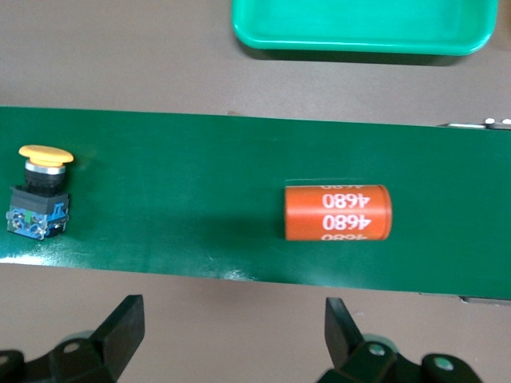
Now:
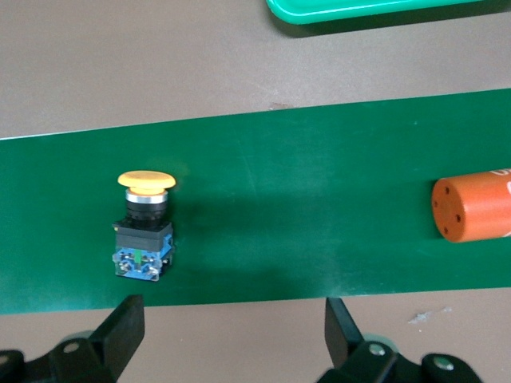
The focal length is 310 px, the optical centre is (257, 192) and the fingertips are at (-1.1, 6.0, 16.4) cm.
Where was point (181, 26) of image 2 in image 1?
[161, 35]
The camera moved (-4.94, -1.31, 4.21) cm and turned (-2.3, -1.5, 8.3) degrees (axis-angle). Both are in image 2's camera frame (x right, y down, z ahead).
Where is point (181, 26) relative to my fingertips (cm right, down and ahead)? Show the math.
In image 1: (161, 35)
Lens distortion: small
With the camera's turn undone = (161, 35) rotated by (2.3, 1.5, -8.3) degrees = (145, 36)
Disparity in x = 145 - 181 = -36 px
Pixels from centre = 145 - 257 = -112 px
Depth = (focal length * move right - pixels from centre * move ahead) / disparity = (310 * (-4.94) - (-112) * 4.21) / (-36) = (-1531.4 - (-471.52)) / (-36) = -1059.88 / (-36) = 29.4 cm
Right of the camera ≈ -7.3 cm
Down from the camera ≈ -15.9 cm
Offset = (right, down, depth) - fingertips = (-7.3, -15.9, 29.4) - (-1.1, 6.0, 16.4) = (-6.2, -21.9, 13.0) cm
Would the fingertips close on that exact spot? no
